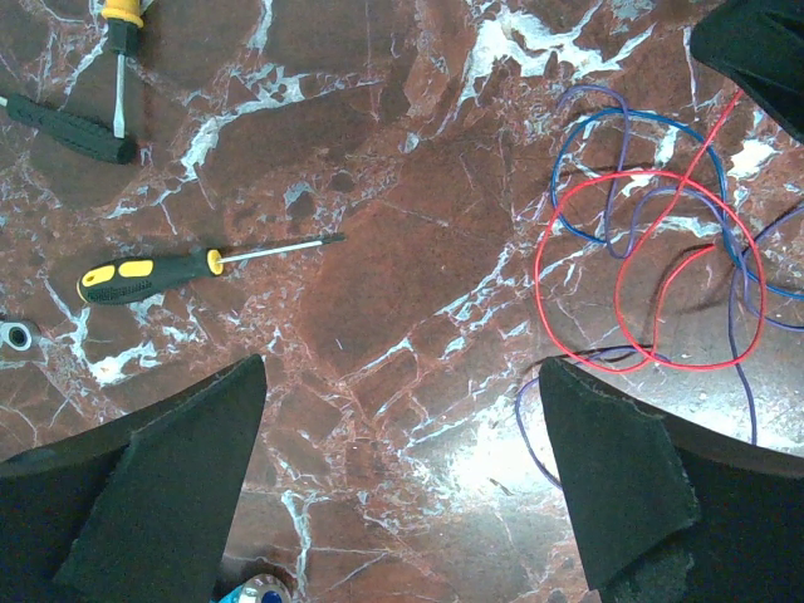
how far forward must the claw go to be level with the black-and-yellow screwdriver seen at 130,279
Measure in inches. 4.1 inches.
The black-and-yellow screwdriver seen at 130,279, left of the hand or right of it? Left.
